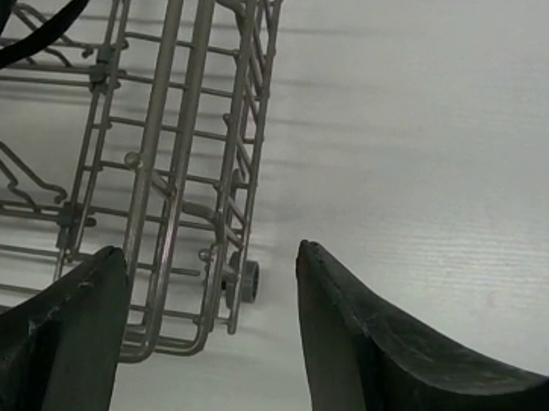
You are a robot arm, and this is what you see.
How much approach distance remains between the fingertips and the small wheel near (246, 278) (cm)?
Roughly 11.6cm ahead of the tips.
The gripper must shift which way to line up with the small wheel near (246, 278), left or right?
Right, as far as I can tell.
